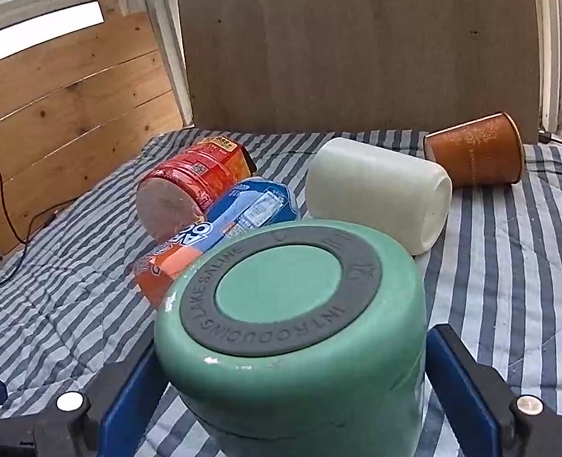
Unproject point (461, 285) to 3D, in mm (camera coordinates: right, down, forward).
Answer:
(123, 39, 231)

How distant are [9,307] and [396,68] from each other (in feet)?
1.763

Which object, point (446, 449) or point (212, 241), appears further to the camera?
point (212, 241)

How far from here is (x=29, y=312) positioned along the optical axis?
30.1cm

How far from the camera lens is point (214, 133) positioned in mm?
575

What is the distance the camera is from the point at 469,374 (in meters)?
0.081

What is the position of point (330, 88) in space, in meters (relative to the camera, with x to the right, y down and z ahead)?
(0.067, -0.194, 0.485)

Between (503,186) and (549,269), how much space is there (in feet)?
0.404

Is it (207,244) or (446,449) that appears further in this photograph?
(207,244)

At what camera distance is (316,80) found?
19.34 inches

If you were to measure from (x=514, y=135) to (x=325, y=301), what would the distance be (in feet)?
0.959

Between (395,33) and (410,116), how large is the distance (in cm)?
11.1

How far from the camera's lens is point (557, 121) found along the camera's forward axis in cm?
42.0

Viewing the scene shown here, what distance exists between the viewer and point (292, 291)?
3.67 inches

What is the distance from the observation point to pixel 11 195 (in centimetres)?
45.2

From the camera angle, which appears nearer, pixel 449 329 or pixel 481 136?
pixel 449 329

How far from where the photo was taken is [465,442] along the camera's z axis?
0.243 feet

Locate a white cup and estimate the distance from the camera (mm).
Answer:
(381, 189), 249 mm
